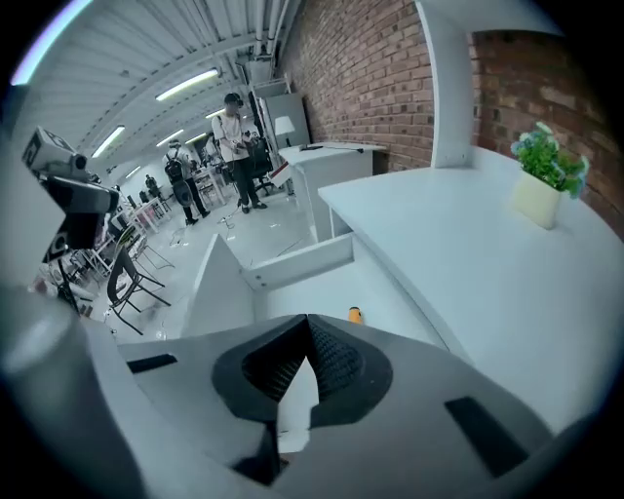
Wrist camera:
(1) Seen from the camera, which is farther off, the orange handle at column 356, row 315 or the spot at column 318, row 124?
Solution: the spot at column 318, row 124
(2) Tell me how far it is between the orange handle at column 356, row 315 and the spot at column 317, row 197.
Solution: around 77.0 cm
(3) What's the camera depth reading for the spot at column 329, row 299?
Solution: around 32.7 cm
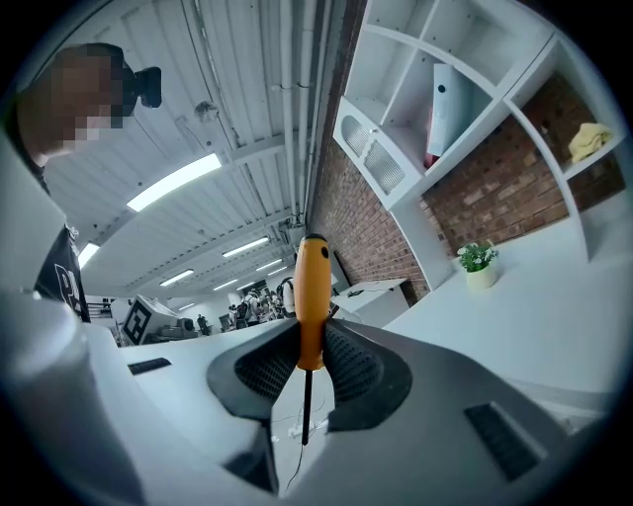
(4) Seen from the camera, which is farther off, the spot at column 325, row 189 or the orange screwdriver at column 311, row 296?
Solution: the spot at column 325, row 189
(5) Tell me how far it is between the spot at column 393, row 173 and the orange screwdriver at column 311, row 296.
Solution: around 77.4 cm
(6) What's the camera depth reading for the spot at column 286, row 207?
Solution: around 346.5 cm
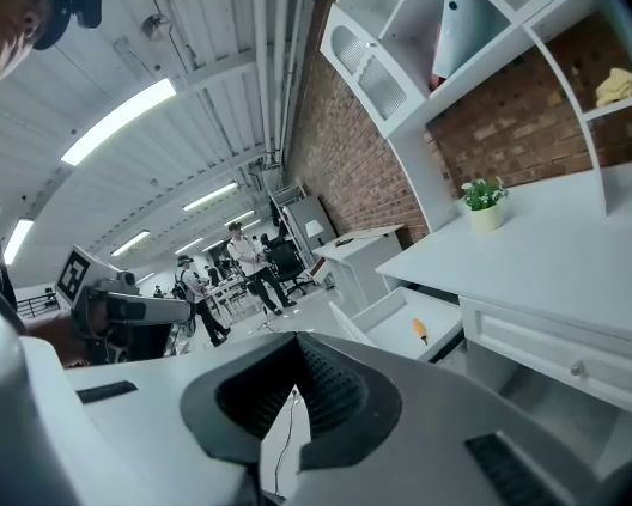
(7) Seen from the camera, which is farther off, the screwdriver at column 419, row 330 or the spot at column 354, row 195?
Solution: the spot at column 354, row 195
(8) Tell me how far it is between the screwdriver at column 419, row 330 and the spot at column 441, row 266.
Solution: around 23.2 cm
(9) What's the camera depth reading for the spot at column 144, row 166?
Solution: around 174.7 cm
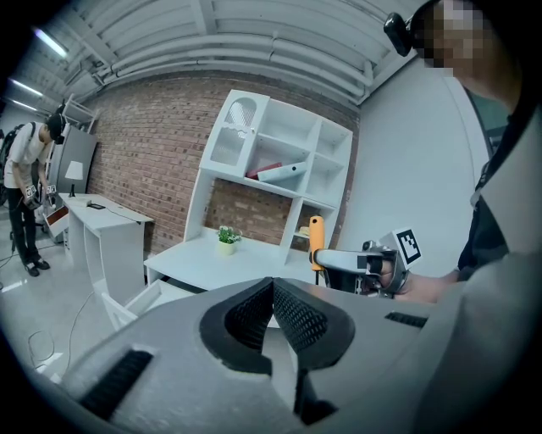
(10) Seen from the camera, which is farther off, the spot at column 305, row 276 or the screwdriver at column 315, row 242?
Solution: the spot at column 305, row 276
(11) Tell me how far it is between the screwdriver at column 315, row 242 and the spot at column 240, row 155.
Solution: around 74.2 cm
(12) What's the camera depth reading for the spot at column 184, row 138?
Solution: around 98.4 cm
